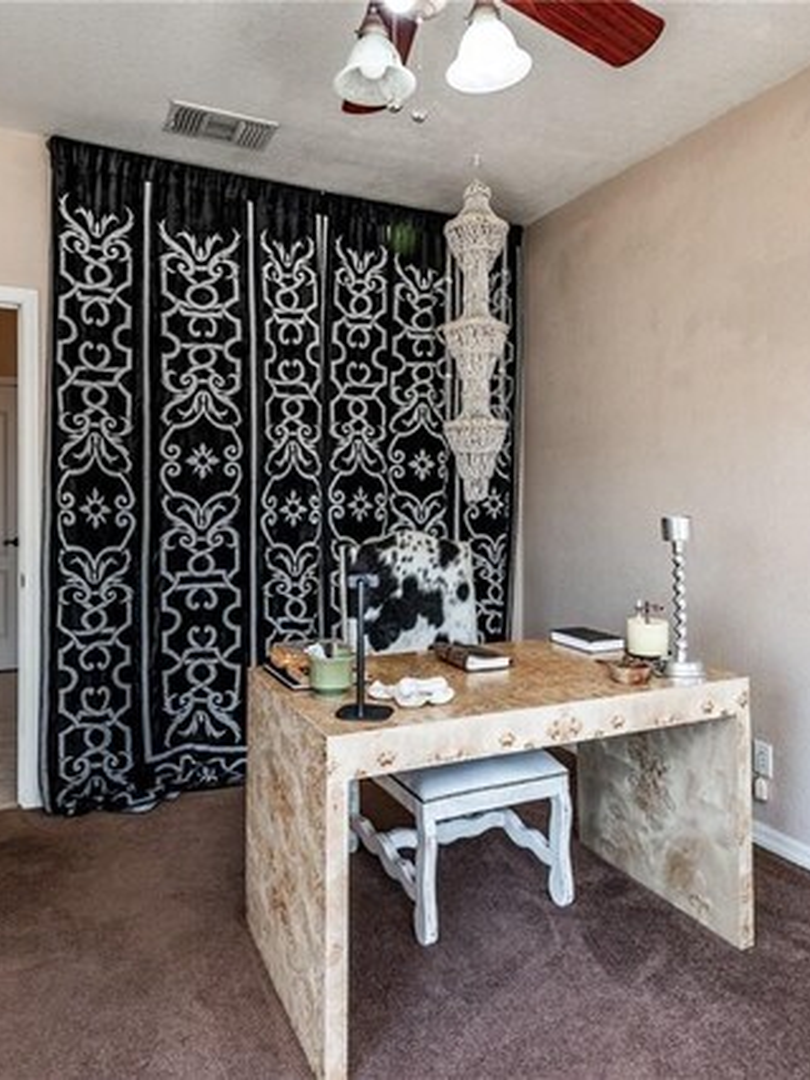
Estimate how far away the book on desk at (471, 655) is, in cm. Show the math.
Endpoints: (432, 651), (511, 661)
True size ~ 22.7 cm
Apparent size = sqrt((511 - 432)**2 + (661 - 651)**2) = 80 px
Focal length ~ 800 px
Distance from the camera = focal length * true size / apparent size = 800 * 22.7 / 80 = 227.0 cm
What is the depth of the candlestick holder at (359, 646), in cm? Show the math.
Endpoints: (366, 575), (353, 721)
True size ~ 32.2 cm
Apparent size = sqrt((366 - 353)**2 + (721 - 575)**2) = 147 px
Distance from the camera = focal length * true size / apparent size = 800 * 32.2 / 147 = 175.2 cm
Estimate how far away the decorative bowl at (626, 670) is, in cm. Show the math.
Endpoints: (599, 664), (653, 671)
True size ~ 13.9 cm
Apparent size = sqrt((653 - 599)**2 + (671 - 664)**2) = 54 px
Distance from the camera = focal length * true size / apparent size = 800 * 13.9 / 54 = 205.9 cm
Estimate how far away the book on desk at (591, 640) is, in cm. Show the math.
Endpoints: (550, 631), (623, 648)
True size ~ 23.3 cm
Apparent size = sqrt((623 - 550)**2 + (648 - 631)**2) = 75 px
Distance from the camera = focal length * true size / apparent size = 800 * 23.3 / 75 = 248.5 cm
